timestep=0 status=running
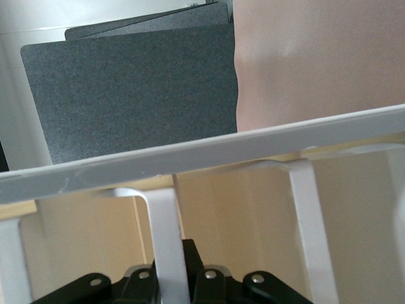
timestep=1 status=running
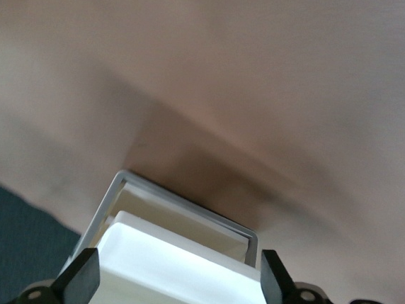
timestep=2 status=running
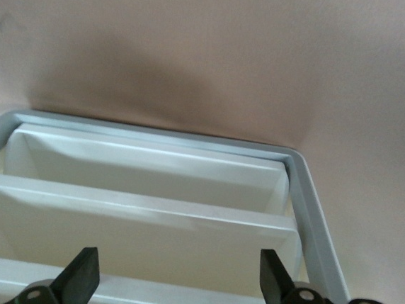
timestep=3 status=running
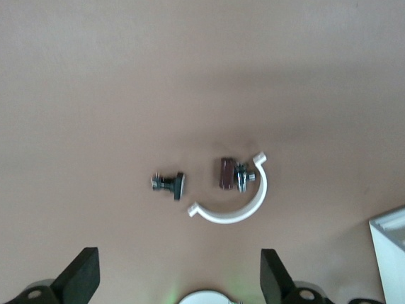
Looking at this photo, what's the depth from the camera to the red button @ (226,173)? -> 21.6 inches
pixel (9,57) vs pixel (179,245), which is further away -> pixel (179,245)
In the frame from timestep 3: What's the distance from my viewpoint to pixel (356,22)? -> 19.5 inches
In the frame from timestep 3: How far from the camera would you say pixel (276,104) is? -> 20.9 inches
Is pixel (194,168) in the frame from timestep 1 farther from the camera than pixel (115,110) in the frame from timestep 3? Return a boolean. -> false
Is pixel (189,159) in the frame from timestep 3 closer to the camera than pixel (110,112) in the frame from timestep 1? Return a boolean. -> false
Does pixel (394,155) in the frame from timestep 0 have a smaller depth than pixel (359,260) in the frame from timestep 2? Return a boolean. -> true
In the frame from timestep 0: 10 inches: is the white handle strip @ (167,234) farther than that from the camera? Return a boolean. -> false
